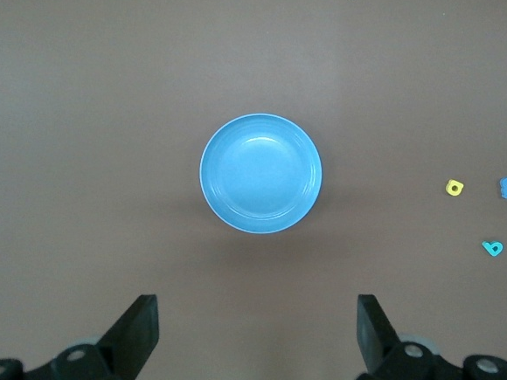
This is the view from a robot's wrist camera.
* **the blue plate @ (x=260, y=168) fingertip range:** 41.2 cm.
